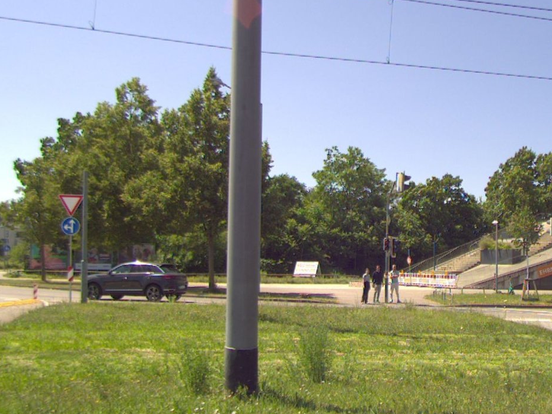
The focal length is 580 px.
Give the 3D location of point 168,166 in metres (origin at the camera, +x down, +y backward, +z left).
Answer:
(-2.22, -36.21, 6.13)

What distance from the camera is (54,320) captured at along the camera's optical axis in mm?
13008

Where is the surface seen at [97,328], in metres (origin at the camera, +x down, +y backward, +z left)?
(2.25, -11.65, 3.35)

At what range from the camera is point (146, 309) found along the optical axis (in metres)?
15.0

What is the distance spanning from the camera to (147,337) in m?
10.3

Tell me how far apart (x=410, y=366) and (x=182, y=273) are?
17.1 meters

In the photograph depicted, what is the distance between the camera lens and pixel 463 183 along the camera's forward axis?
2928 inches

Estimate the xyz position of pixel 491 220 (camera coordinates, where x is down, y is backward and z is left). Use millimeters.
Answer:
(1473, -74003, -28376)

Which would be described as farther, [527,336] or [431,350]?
[527,336]

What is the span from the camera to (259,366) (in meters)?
6.68

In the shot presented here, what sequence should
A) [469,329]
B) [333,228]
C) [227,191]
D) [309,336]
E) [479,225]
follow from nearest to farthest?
[309,336] → [469,329] → [227,191] → [333,228] → [479,225]

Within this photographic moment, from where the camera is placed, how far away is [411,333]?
11957 millimetres

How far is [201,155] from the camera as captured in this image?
114 feet

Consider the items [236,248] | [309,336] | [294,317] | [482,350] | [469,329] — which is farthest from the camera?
[236,248]

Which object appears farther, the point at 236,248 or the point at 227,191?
the point at 236,248

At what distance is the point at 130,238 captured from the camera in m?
38.4

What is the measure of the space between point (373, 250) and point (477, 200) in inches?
666

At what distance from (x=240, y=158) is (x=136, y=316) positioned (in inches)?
791

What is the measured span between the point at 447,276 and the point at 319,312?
1260 inches

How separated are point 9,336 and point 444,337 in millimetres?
7773

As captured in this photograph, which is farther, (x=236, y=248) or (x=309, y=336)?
(x=236, y=248)

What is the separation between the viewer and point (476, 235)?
7129 centimetres

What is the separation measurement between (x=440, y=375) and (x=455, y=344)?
289cm
